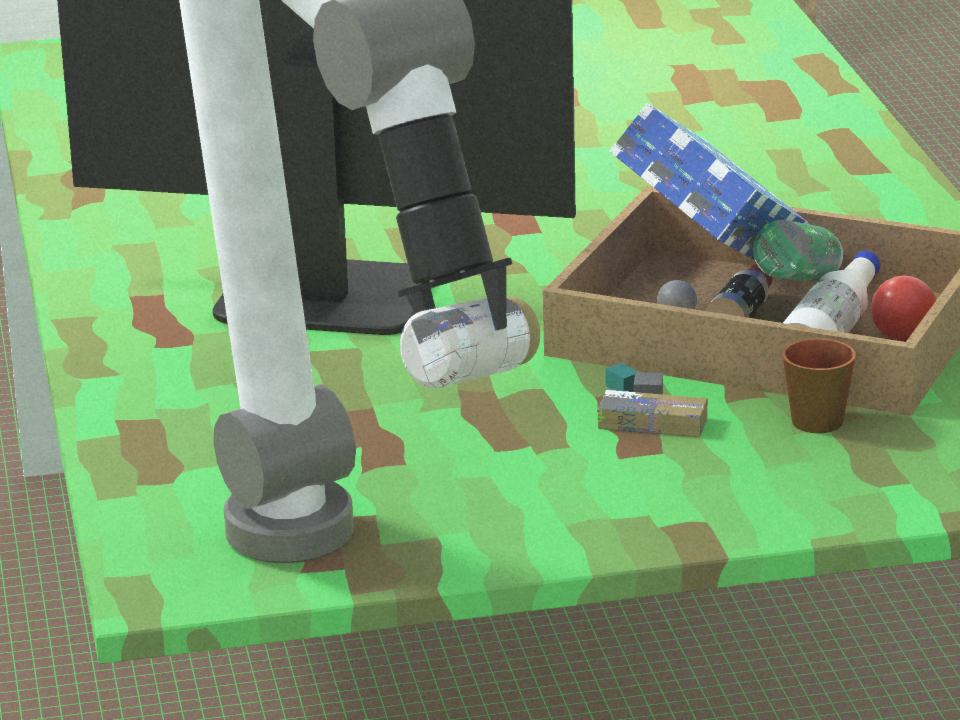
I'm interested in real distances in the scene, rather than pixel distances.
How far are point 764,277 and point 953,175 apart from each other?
82.32 inches

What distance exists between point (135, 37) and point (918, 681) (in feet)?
4.29

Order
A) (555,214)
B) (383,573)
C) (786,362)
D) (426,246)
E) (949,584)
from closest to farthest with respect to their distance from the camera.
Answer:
1. (426,246)
2. (383,573)
3. (786,362)
4. (555,214)
5. (949,584)

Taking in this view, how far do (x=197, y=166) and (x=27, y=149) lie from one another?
523 mm

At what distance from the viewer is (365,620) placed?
2.98 metres

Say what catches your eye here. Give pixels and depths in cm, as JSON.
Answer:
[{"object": "ball", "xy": [677, 294], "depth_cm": 346.8}, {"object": "box", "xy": [653, 413], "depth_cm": 325.1}]

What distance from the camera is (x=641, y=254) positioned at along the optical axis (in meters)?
3.63

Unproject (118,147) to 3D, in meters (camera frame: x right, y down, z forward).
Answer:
(-0.393, -0.231, 3.550)

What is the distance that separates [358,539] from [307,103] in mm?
578

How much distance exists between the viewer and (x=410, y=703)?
13.265 feet

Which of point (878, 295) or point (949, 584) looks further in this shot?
point (949, 584)

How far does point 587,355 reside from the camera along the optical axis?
3.41 metres

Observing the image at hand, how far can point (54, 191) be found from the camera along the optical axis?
3.87 meters

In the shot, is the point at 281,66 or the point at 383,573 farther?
the point at 281,66

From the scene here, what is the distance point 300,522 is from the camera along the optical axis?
303.9cm

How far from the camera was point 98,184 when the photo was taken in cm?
357.5

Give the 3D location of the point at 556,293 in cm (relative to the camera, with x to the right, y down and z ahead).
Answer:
(7.9, -6.9, 339.2)

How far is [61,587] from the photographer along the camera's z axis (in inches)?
170.49
